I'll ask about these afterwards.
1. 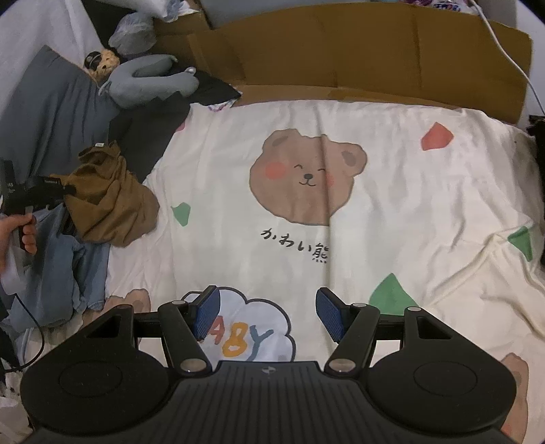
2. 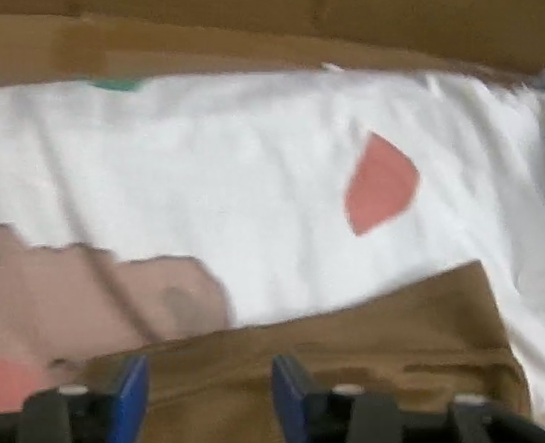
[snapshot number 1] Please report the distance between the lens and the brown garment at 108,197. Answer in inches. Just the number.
18.7
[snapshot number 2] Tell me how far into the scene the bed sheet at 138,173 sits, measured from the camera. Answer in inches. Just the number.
14.3
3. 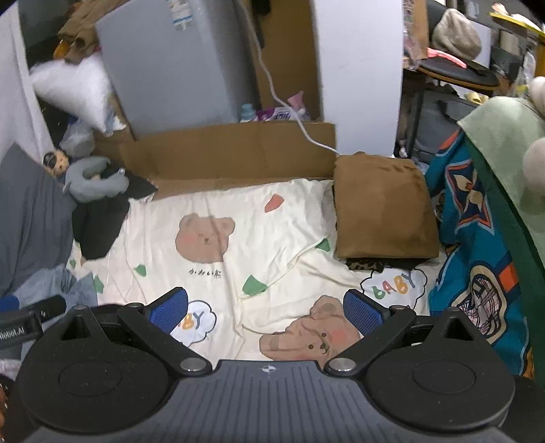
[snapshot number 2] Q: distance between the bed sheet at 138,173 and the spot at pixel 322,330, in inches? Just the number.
6.4
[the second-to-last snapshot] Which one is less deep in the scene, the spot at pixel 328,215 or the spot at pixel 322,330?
spot at pixel 322,330
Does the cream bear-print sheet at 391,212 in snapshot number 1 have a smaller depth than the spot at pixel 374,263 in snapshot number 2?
yes
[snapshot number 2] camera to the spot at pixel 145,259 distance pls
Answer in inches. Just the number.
13.4
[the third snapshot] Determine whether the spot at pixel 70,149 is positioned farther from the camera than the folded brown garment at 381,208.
yes
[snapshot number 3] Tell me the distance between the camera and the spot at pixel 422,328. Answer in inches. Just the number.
2.9
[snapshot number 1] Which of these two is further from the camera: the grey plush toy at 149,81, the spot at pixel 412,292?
grey plush toy at 149,81
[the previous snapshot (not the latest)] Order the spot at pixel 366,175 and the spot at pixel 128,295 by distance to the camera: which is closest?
spot at pixel 128,295
